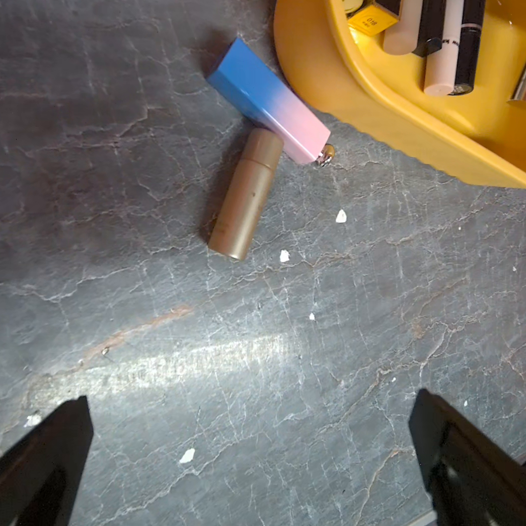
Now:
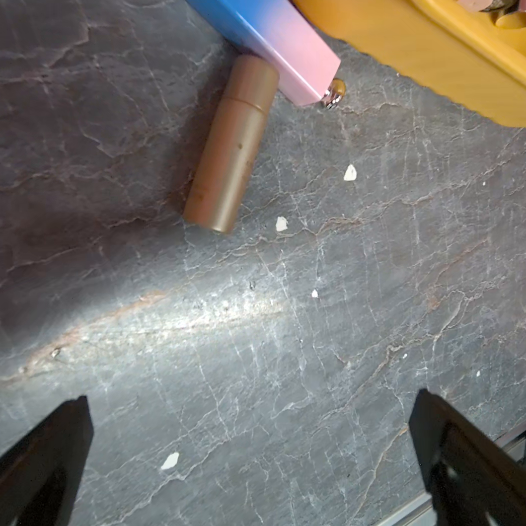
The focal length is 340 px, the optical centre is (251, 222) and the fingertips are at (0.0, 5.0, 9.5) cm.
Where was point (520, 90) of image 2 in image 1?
[465, 157]
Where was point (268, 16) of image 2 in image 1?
[274, 100]
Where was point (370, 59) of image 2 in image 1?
[354, 128]
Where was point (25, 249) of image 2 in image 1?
[91, 267]
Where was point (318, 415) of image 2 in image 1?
[315, 428]
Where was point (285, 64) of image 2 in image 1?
[288, 134]
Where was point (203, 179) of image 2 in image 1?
[224, 218]
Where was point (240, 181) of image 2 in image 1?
[252, 221]
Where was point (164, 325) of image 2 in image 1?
[189, 335]
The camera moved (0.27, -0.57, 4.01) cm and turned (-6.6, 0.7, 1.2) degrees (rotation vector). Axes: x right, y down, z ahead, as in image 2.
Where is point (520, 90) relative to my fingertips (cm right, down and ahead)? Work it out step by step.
Match in image 1: (465, 157)
Lens distortion: small
Corrected for the turn = (465, 157) rotated by (6.6, -0.7, -1.2) degrees = (464, 111)
Parallax in x = 464 − 520 = -56 px
Pixels from centre = 464 − 251 = 213 px
Depth = (focal length × move right − pixels from centre × move ahead) / parallax = (340 × 0.27 − 213 × 4.01) / (-56) = (91.8 − 854.13) / (-56) = -762.33 / (-56) = 13.6 cm
Right of the camera ≈ 10.8 cm
Down from the camera ≈ -5.0 cm
Offset = (right, down, depth) − fingertips = (10.8, -5.0, 13.6) − (0.0, 5.0, 9.5) = (10.8, -10.0, 4.1) cm
Between the fingers? no
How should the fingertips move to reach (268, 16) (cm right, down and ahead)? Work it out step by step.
Match in image 1: (274, 100)
Lens distortion: small
Corrected for the turn = (274, 100) rotated by (6.6, -0.7, -1.2) degrees = (268, 53)
Parallax in y = 53 − 16 = 37 px
Pixels from centre = 53 − 222 = -169 px
Depth = (focal length × move down − pixels from centre × move ahead) / parallax = (340 × (-0.57) − (-169) × 4.01) / 37 = (-193.8 − (-677.69)) / 37 = 483.89 / 37 = 13.1 cm
Right of the camera ≈ 0.6 cm
Down from the camera ≈ -7.4 cm
Offset = (right, down, depth) − fingertips = (0.6, -7.4, 13.1) − (0.0, 5.0, 9.5) = (0.6, -12.4, 3.6) cm
Between the fingers? no
